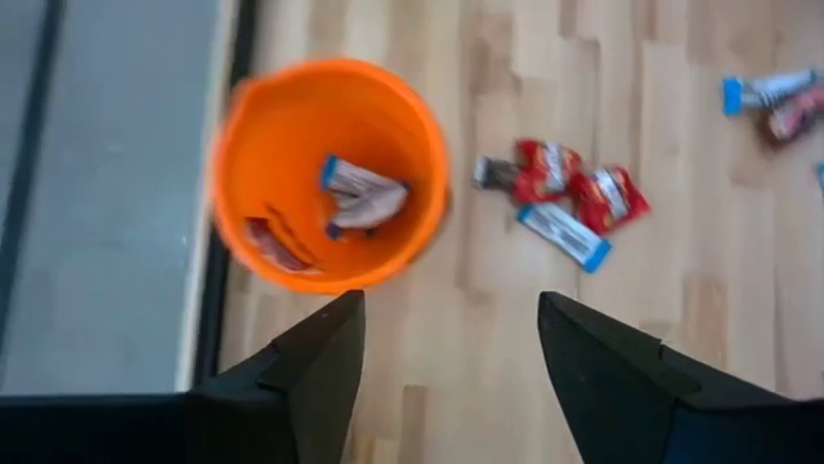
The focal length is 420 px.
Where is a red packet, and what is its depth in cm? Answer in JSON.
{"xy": [610, 201], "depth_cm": 39.1}
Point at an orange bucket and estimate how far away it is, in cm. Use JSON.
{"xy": [336, 107], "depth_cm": 33.3}
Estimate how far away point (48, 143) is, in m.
1.32
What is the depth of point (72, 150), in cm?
131.7
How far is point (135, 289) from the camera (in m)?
1.27
